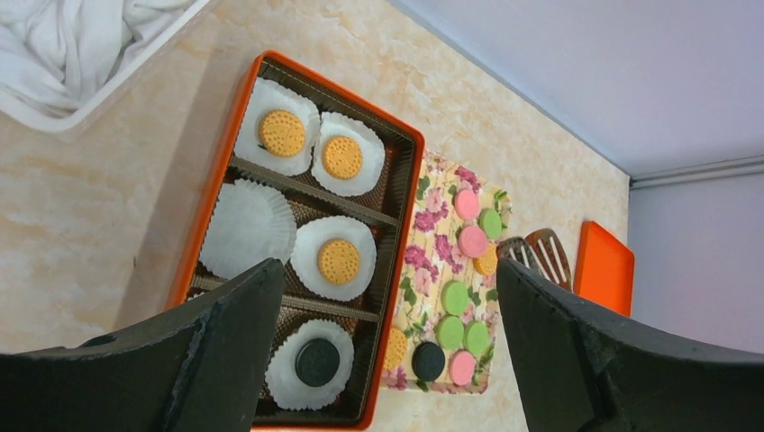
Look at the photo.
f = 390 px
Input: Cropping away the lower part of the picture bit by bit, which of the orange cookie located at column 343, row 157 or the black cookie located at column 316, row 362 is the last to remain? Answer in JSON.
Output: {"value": "the orange cookie"}
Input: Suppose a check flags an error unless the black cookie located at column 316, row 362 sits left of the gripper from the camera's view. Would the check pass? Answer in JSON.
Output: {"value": "yes"}
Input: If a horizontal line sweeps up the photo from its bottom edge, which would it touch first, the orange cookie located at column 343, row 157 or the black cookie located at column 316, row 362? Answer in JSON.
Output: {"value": "the black cookie"}
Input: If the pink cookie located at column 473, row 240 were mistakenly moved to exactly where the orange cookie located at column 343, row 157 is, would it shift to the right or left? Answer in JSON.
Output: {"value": "left"}
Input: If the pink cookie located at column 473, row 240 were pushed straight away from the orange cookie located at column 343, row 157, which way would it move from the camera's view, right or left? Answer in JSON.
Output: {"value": "right"}
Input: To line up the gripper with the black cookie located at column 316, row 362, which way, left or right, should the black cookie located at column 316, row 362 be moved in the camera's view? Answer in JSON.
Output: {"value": "right"}
